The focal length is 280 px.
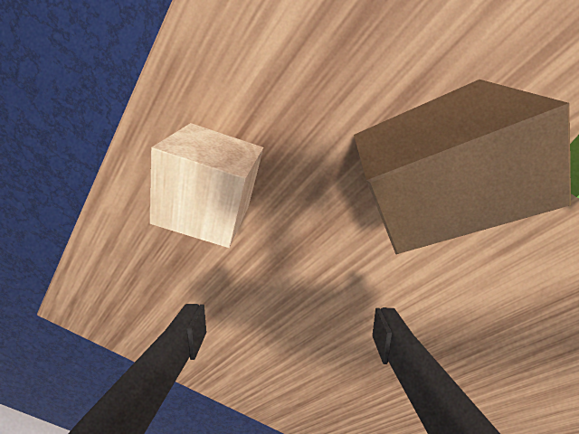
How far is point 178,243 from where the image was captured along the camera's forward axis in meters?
0.234

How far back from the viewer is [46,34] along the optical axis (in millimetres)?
994

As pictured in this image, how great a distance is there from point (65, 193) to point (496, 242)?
1.702m

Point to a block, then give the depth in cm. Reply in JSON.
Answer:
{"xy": [467, 163], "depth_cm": 10.5}

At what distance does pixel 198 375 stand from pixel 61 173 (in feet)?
4.602

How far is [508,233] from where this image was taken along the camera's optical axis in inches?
7.65

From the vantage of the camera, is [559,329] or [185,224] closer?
[185,224]

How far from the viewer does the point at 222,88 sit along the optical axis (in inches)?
6.48

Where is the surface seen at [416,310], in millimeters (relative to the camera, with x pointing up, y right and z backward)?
(-82, 111, -244)

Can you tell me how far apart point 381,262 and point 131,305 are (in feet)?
0.814

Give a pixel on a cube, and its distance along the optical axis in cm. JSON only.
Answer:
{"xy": [202, 183], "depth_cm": 14.5}

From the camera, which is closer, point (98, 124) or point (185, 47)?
point (185, 47)

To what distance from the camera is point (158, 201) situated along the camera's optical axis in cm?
15.4

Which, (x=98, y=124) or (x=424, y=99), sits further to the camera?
(x=98, y=124)

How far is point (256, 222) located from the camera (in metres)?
0.214

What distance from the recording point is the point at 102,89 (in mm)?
1073

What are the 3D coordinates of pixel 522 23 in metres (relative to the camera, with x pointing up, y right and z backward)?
(0.092, 0.111, -0.134)

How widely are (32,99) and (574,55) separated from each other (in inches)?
62.35

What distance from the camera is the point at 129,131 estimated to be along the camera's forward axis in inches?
7.31
